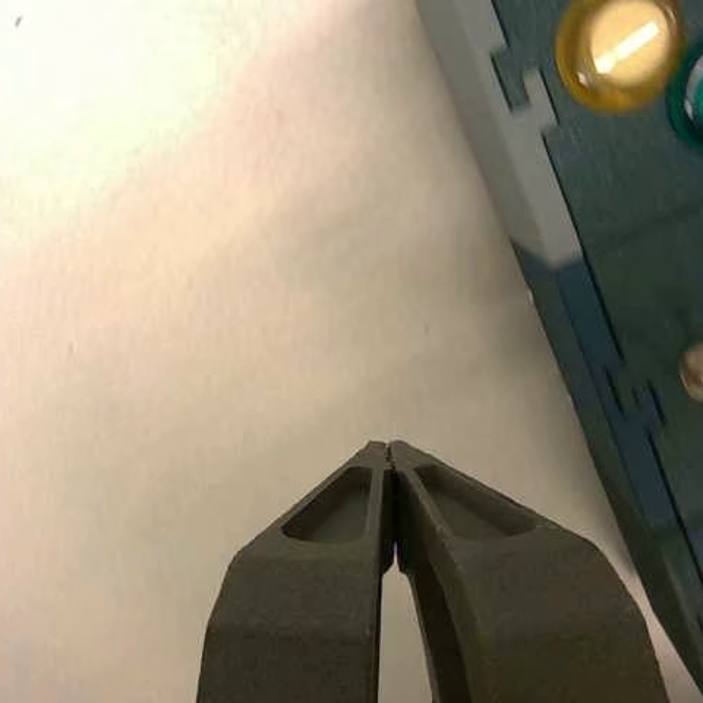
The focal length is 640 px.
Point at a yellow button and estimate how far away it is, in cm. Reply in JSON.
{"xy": [618, 37], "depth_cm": 16.6}
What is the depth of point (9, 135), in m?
0.27
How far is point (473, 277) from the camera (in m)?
0.28
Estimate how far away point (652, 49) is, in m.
0.17
